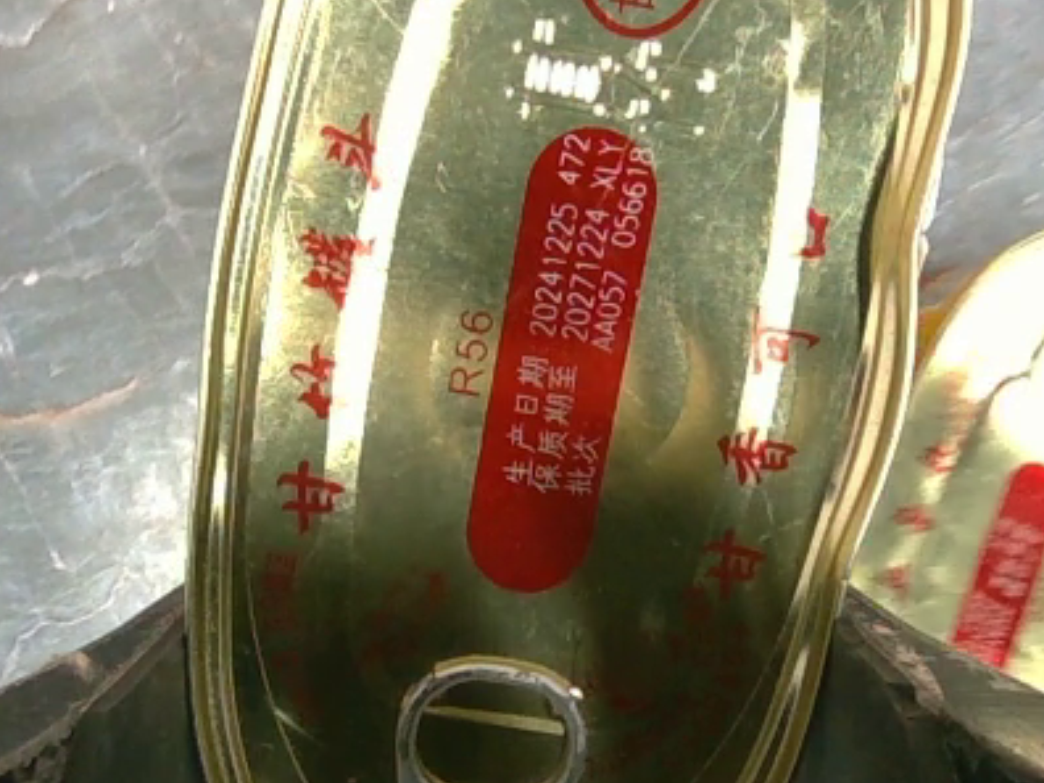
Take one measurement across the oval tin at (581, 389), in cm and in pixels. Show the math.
True size: about 7.2 cm
Endpoints: (209, 327), (893, 441)
Size in the image = sqrt((893 - 209)^2 + (441 - 327)^2) = 693 px
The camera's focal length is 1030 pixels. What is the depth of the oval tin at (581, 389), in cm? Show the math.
Depth = focal length * true size / size in the image = 1030 * 7.2 / 693 = 10.7 cm
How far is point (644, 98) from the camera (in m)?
0.104
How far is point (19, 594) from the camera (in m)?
0.214
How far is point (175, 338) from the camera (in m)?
0.218
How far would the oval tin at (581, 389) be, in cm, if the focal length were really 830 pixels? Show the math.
Depth = focal length * true size / size in the image = 830 * 7.2 / 693 = 8.6 cm
